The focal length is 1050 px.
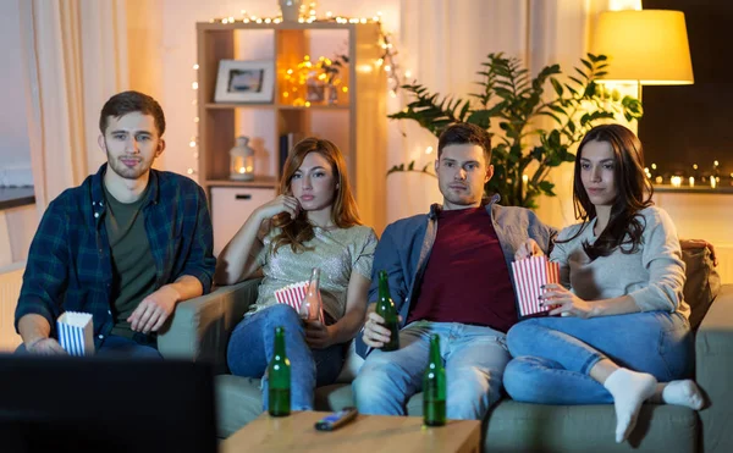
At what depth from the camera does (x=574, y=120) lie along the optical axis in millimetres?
4723

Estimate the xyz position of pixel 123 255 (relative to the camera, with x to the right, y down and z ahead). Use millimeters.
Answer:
(-718, 87, 3102)

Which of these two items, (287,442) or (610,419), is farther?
(610,419)

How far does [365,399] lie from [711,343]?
2.94 feet

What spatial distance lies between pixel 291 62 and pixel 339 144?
537 mm

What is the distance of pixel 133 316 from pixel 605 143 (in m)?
1.41

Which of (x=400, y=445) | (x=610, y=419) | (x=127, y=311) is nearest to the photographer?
(x=400, y=445)

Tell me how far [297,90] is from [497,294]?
2478 millimetres

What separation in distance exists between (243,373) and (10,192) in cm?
220

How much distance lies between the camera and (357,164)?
5027 mm

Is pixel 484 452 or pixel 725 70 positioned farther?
pixel 725 70

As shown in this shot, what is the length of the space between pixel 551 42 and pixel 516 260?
2.09 m

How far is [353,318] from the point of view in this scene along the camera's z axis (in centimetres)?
310

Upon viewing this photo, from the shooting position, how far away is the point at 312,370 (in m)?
2.77

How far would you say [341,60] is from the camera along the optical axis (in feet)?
17.5

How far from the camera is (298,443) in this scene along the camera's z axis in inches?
83.7

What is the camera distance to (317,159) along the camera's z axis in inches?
127

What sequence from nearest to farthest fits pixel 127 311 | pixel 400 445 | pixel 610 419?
pixel 400 445 < pixel 610 419 < pixel 127 311

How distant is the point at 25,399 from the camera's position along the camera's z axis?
1146 millimetres

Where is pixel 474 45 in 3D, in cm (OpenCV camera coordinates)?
(51, -85, 491)

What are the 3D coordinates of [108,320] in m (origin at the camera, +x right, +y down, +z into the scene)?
(-0.75, 0.27, 3.05)

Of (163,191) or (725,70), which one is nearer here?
(163,191)

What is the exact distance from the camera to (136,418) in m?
1.15
